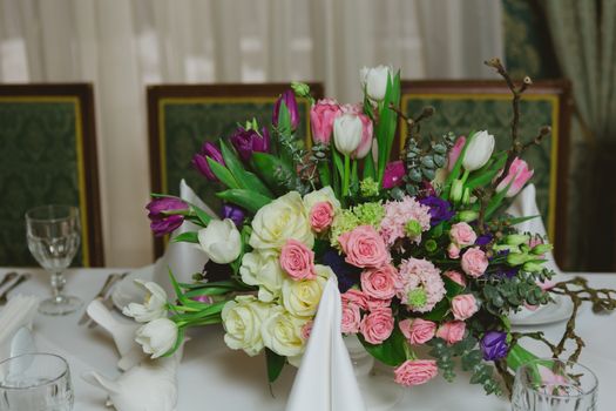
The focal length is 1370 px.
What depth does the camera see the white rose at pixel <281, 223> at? 1.89 metres.
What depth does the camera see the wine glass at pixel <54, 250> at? 2.38 metres.
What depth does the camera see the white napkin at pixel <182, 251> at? 2.30 metres.
